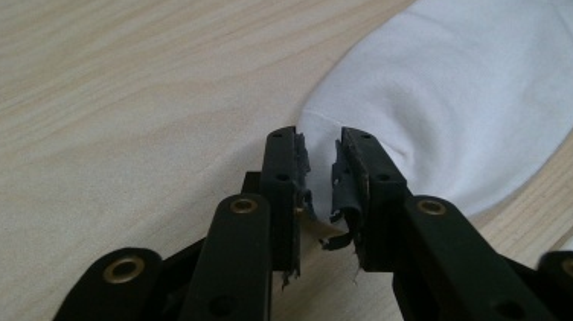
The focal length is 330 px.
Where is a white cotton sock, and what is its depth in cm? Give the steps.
Pixel: (470, 82)
Endpoints: (395, 17), (528, 178)
Span in the image = √((528 − 395)² + (178 − 17)²) = 209 px
Physical span ≈ 8.3 cm
Distance from the camera = focal length × physical span ÷ span in the image = 330 × 8.3 ÷ 209 = 13.1 cm
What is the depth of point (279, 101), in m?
0.123
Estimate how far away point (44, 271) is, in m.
0.094
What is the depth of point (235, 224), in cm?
6.1
